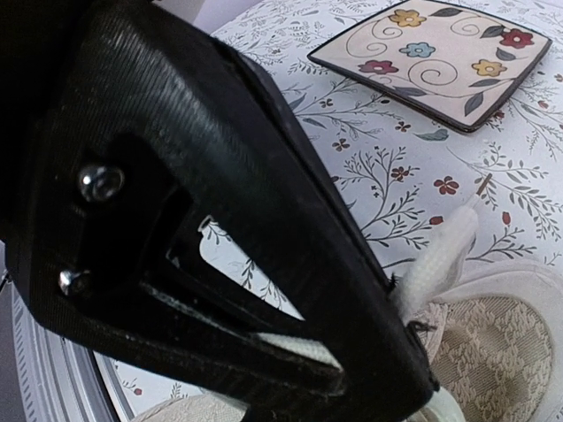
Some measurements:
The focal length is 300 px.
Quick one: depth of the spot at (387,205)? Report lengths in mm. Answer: 197 mm.
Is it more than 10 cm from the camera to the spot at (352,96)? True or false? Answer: True.
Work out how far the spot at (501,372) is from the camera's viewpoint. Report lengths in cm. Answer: 8.9 cm.
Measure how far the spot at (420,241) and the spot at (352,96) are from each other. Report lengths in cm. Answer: 16.3 cm.
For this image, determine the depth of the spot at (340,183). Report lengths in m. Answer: 0.222 m.
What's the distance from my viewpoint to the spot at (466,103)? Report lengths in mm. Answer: 201 mm.
